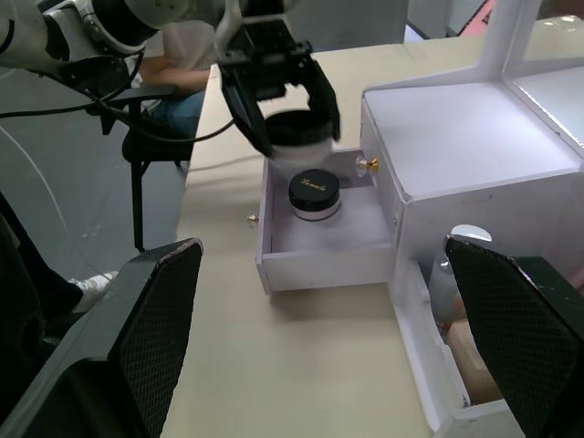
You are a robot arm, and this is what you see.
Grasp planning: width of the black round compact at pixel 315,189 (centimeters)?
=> 5.0 centimeters.
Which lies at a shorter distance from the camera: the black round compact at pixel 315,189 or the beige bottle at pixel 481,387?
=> The beige bottle.
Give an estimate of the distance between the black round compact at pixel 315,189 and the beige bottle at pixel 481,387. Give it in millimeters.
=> 218 millimeters.
